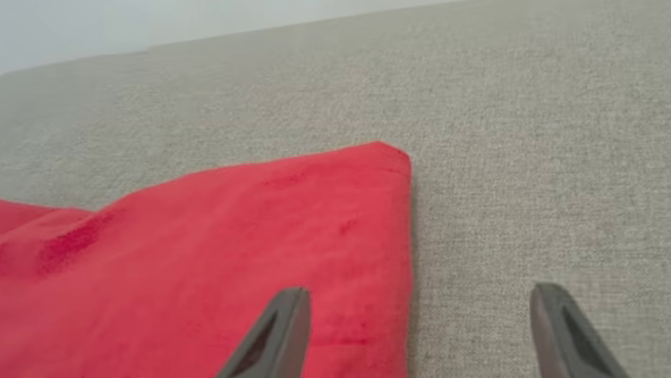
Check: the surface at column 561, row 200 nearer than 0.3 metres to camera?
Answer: Yes.
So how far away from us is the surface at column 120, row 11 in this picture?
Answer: Roughly 0.727 metres.
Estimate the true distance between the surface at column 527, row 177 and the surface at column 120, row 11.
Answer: Roughly 0.644 metres.
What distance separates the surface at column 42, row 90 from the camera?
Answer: Roughly 0.459 metres.
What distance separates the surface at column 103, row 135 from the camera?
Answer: Roughly 0.335 metres.
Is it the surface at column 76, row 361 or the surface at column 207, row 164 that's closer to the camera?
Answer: The surface at column 76, row 361.
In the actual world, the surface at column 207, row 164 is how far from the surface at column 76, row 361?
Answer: Roughly 0.124 metres.
